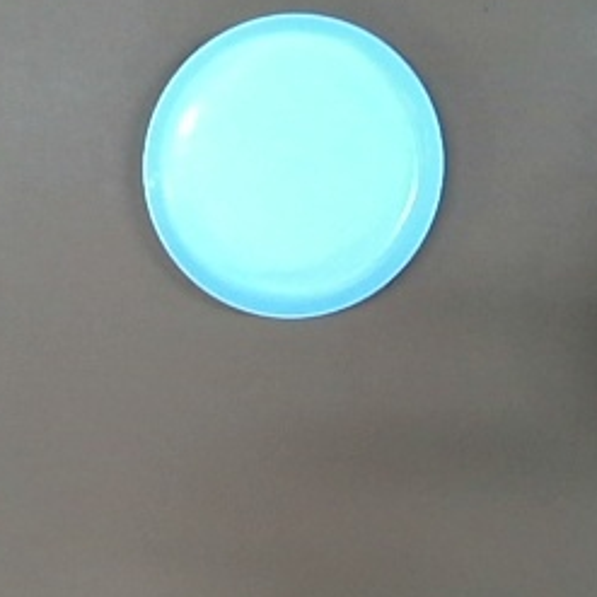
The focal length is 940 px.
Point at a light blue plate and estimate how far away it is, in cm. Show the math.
Pixel: (291, 143)
Edges: (186, 273), (399, 59)
Apparent size = √((399 - 186)² + (273 - 59)²) = 302 px
True size ≈ 18.5 cm
Distance from the camera = focal length · true size / apparent size = 940 · 18.5 / 302 = 57.6 cm
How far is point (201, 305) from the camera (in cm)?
61.9
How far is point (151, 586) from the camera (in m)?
0.660
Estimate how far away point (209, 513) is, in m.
0.647
